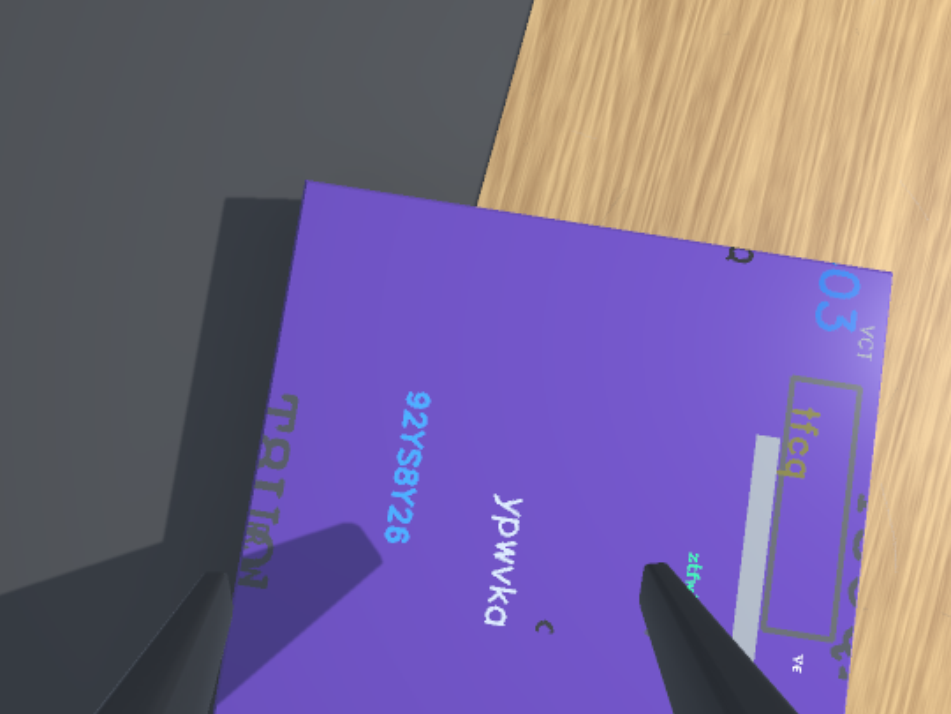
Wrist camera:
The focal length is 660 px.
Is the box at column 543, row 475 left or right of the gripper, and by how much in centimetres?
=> 2.8 cm right
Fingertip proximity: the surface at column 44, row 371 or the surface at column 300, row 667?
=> the surface at column 300, row 667
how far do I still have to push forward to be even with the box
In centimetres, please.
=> around 4.5 cm
